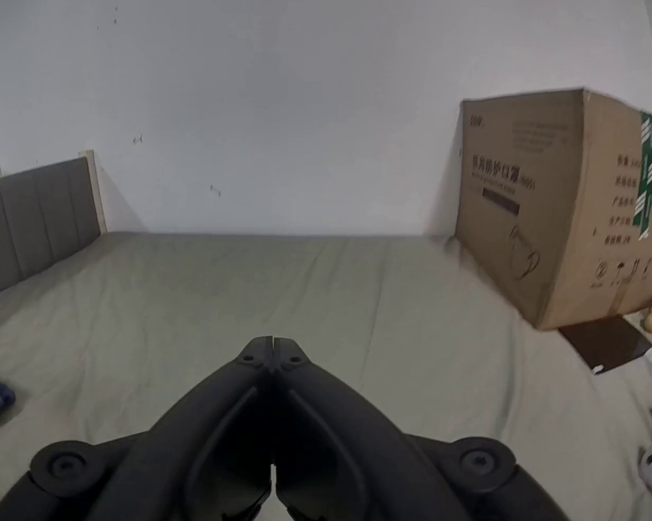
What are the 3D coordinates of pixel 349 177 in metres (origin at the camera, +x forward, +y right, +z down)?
(1.041, 0.090, -0.293)

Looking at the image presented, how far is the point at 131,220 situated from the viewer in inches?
43.84

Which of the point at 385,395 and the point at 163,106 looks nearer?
the point at 385,395

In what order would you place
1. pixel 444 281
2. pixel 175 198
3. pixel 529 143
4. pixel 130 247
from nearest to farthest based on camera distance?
pixel 529 143 → pixel 444 281 → pixel 130 247 → pixel 175 198

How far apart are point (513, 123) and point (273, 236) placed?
85.7cm

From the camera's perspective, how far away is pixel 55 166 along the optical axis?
2.492ft

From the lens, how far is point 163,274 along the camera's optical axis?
0.779m

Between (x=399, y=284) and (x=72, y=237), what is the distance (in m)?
1.202

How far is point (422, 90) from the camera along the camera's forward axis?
90.5cm

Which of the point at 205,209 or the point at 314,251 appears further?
the point at 205,209

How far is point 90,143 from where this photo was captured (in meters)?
0.958

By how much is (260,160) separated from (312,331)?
2.251 ft

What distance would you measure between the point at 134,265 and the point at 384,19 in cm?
118.9

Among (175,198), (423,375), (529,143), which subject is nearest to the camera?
(423,375)

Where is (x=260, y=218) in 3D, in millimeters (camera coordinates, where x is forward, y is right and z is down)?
(1106, -247, -159)

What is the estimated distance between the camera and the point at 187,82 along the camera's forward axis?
0.877m

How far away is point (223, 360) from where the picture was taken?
50.4 cm

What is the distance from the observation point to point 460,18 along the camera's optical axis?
0.774 metres

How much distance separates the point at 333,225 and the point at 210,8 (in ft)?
3.123

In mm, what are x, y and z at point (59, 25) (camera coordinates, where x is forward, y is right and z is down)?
(683, -1206, -1073)

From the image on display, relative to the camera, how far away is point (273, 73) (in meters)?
0.879

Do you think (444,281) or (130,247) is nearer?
(444,281)

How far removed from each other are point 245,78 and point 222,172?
36.0 centimetres
